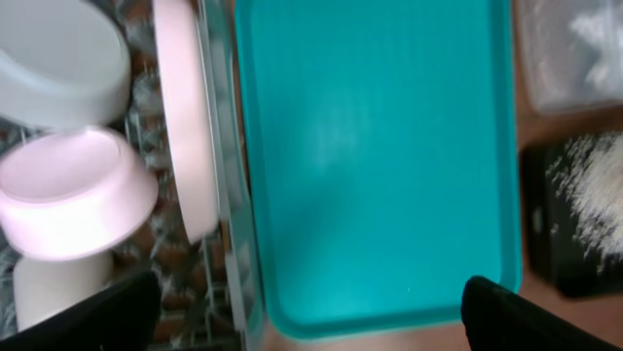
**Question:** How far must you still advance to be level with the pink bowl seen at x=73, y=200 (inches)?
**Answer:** 4.9 inches

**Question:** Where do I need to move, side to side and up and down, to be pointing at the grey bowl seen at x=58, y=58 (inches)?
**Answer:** 7.5 inches left / 1.9 inches up

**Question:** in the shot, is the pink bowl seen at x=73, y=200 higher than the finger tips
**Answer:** Yes

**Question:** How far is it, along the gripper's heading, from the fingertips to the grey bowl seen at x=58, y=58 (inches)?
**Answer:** 7.1 inches

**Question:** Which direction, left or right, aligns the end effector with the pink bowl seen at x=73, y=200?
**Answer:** Left

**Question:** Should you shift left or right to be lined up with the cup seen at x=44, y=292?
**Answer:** Left

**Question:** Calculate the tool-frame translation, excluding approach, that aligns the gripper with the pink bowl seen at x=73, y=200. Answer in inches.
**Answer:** 6.8 inches left / 1.7 inches down

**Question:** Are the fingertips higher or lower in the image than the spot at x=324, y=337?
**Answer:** Higher

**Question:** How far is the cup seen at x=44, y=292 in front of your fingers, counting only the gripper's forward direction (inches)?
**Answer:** 4.3 inches

